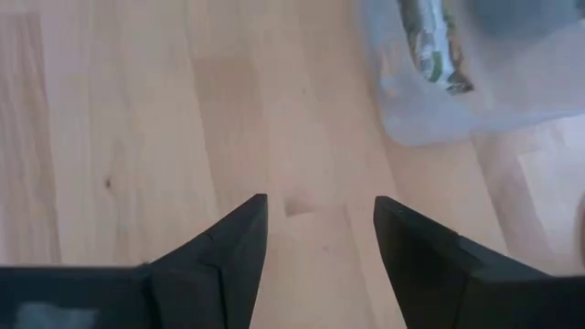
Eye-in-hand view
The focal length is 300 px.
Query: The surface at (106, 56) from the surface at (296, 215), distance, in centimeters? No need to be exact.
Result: 18 cm.
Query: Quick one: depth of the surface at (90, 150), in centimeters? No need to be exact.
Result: 19 cm.
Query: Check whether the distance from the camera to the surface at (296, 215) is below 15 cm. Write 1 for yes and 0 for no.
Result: 0
